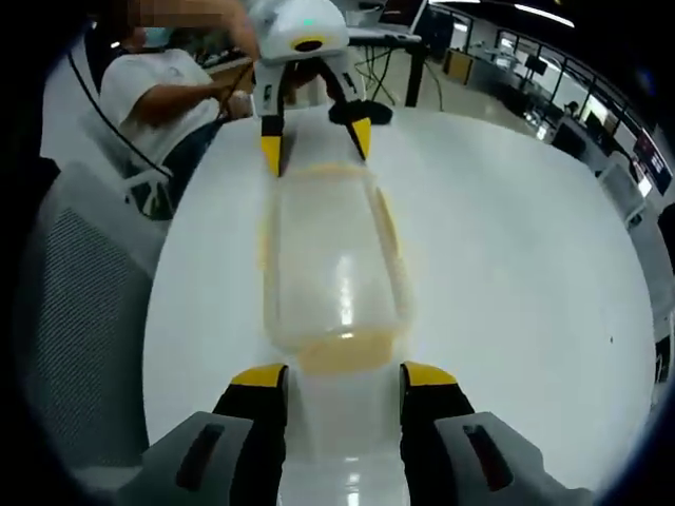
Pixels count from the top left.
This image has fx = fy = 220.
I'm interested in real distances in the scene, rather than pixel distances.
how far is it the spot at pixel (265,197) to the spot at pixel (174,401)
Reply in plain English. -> The vector from the spot at pixel (265,197) to the spot at pixel (174,401) has a length of 22.1 centimetres.
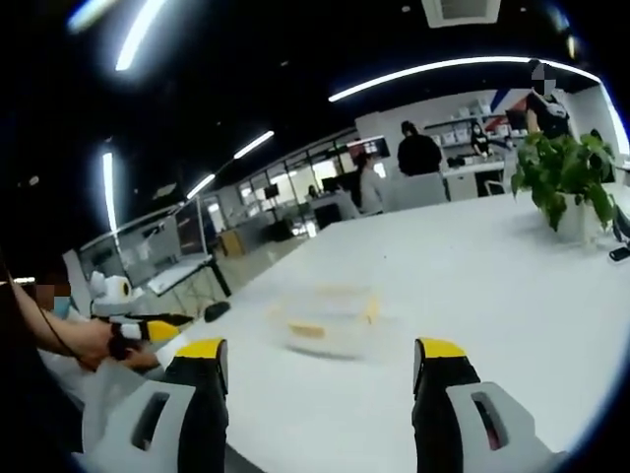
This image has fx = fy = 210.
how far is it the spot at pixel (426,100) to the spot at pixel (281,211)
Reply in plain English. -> The vector from the spot at pixel (426,100) to the spot at pixel (281,211) has a length of 522.8 centimetres.
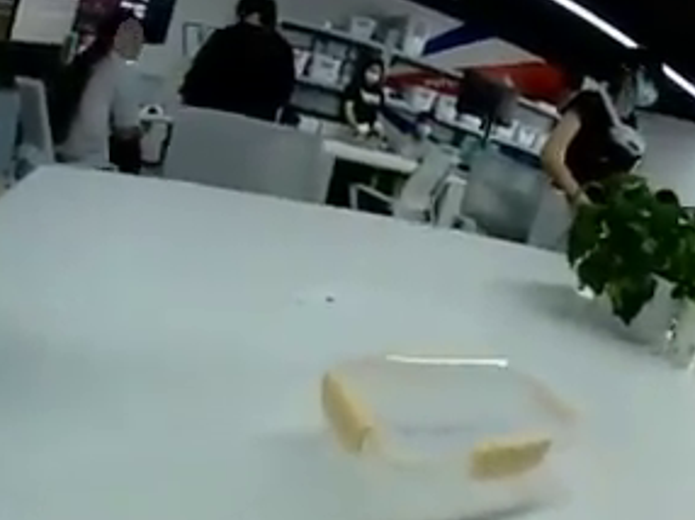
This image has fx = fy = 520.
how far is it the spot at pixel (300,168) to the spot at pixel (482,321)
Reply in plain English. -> The vector from the spot at pixel (300,168) to the spot at pixel (482,321) has a length of 96.2 centimetres.
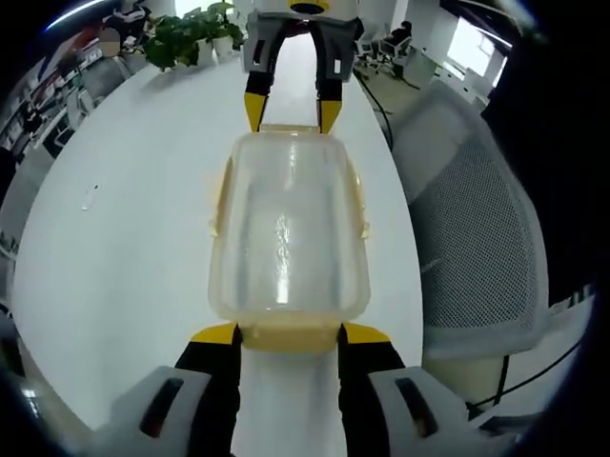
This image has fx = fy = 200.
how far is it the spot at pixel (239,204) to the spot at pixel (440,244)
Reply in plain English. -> The vector from the spot at pixel (239,204) to the spot at pixel (440,244) has a length of 28.1 centimetres.
